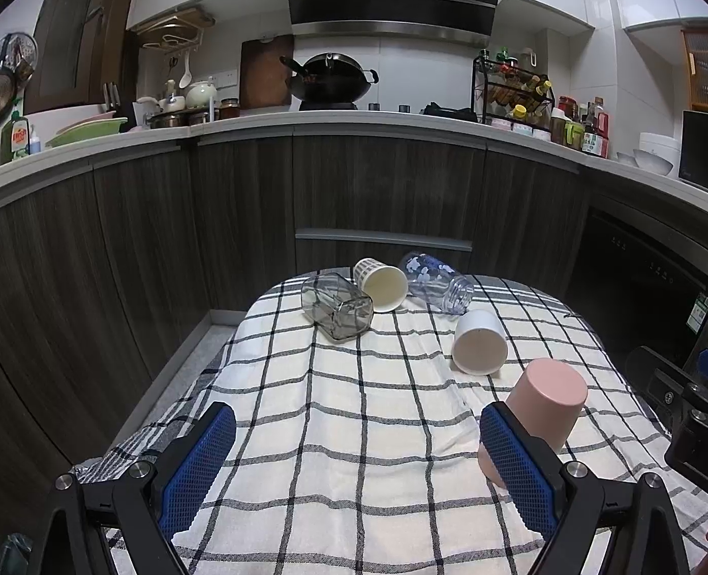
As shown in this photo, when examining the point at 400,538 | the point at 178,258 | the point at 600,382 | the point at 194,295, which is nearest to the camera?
the point at 400,538

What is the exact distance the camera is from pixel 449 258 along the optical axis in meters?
1.018

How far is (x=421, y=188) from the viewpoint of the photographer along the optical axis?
36.35 inches

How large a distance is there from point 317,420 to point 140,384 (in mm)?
773

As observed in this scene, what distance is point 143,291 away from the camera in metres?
0.771

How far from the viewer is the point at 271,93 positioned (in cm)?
127.4

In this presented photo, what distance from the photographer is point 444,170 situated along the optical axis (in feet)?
2.913

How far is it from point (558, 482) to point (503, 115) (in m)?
1.557

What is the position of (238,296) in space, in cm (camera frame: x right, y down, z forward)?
(-44.8, 2.9, 115.8)

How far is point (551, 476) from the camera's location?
5.8 centimetres

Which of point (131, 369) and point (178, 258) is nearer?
point (131, 369)

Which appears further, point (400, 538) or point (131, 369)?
point (131, 369)

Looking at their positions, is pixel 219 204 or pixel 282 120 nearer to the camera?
pixel 282 120

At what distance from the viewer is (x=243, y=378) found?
335 mm

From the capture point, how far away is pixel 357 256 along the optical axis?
40.96 inches

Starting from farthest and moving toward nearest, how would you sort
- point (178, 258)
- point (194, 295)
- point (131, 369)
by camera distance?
point (194, 295), point (178, 258), point (131, 369)

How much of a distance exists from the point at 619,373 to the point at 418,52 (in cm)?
148.1

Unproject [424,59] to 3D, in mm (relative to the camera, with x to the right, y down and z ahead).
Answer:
(322, -1089, 1157)

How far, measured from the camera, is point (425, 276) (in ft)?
1.559

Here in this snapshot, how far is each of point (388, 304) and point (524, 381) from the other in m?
0.293

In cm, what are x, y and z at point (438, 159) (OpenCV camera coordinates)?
(25.4, -39.6, 87.5)

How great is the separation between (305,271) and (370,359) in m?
0.745

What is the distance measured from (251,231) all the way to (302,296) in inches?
25.95
